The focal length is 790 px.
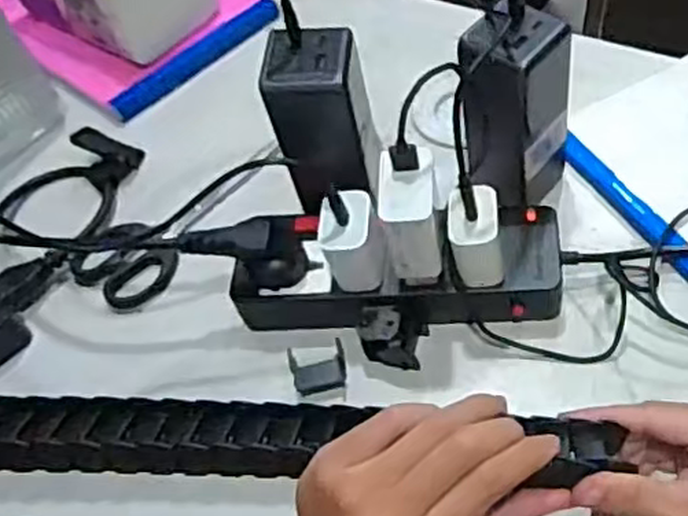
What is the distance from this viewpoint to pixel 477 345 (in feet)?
1.587

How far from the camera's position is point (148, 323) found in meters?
0.548

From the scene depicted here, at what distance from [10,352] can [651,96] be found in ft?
1.567

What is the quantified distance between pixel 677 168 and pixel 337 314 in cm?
27.9

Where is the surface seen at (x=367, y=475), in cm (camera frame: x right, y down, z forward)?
(1.1, 8.8, 32.3)

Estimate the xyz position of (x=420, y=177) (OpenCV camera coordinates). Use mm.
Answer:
(43, -43, 428)

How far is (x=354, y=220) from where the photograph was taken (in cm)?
46.3

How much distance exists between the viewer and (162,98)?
0.694 meters

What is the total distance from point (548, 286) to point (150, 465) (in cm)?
23.6

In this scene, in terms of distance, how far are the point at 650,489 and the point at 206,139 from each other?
465 mm

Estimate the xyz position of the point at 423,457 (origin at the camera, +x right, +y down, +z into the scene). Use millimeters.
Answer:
(33, 81, 319)

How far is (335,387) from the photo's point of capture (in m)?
0.482

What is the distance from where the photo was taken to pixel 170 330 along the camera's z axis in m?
0.544

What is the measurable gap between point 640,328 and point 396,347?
0.499 feet

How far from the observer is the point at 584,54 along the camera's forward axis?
62.1 cm

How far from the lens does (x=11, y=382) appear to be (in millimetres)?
536

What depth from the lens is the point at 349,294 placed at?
0.492 meters

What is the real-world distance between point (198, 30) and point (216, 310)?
284mm
